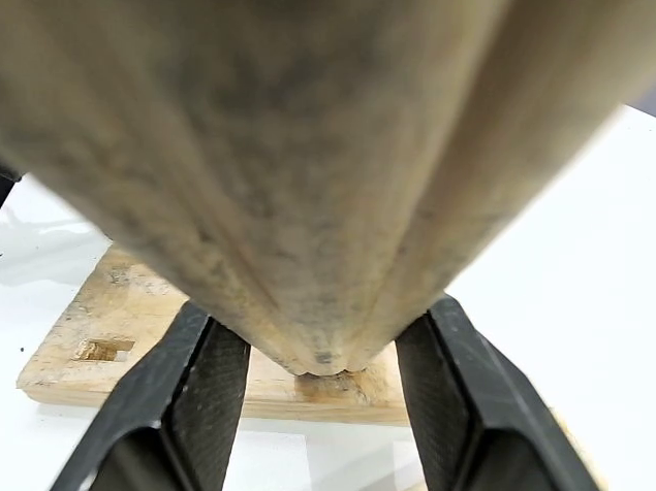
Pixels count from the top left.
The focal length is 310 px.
[INFO] distance camera to pixel (536, 292): 19.3 centimeters
[INFO] distance camera to pixel (314, 194): 4.2 centimeters
[INFO] distance camera to pixel (645, 332): 16.7 centimeters
[INFO] distance camera to pixel (436, 15): 3.1 centimeters
[INFO] distance camera to pixel (37, 74): 3.1 centimeters
